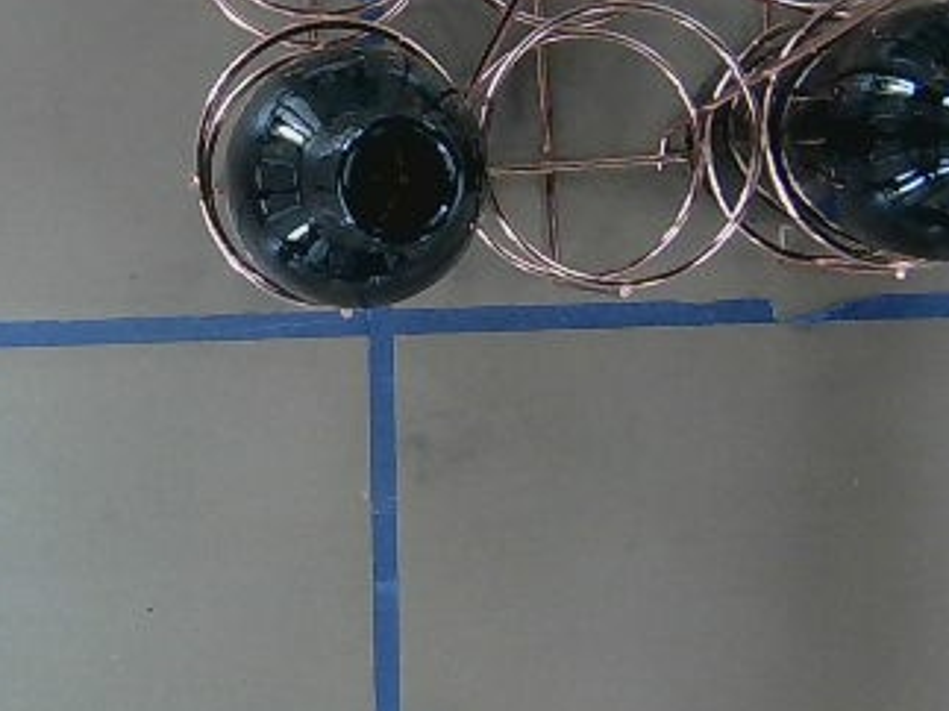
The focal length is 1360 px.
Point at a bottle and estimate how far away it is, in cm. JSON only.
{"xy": [356, 145], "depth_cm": 26.7}
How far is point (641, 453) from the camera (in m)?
0.53
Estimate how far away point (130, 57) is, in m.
0.52
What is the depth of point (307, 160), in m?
0.34
